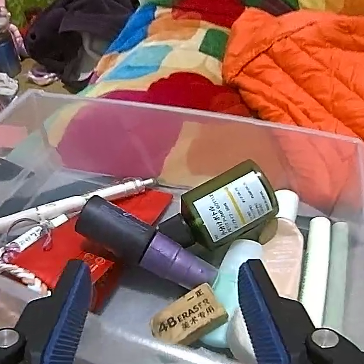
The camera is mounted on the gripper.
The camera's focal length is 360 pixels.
The width across the green bottle near (230, 201) works out to 2.2 inches.
The segment joining the green bottle near (230, 201) and the dark purple tube near (144, 246) has a length of 2.2 inches.
In the depth comparison of the green bottle near (230, 201) and the tan eraser near (189, 319), the closer one is the tan eraser.
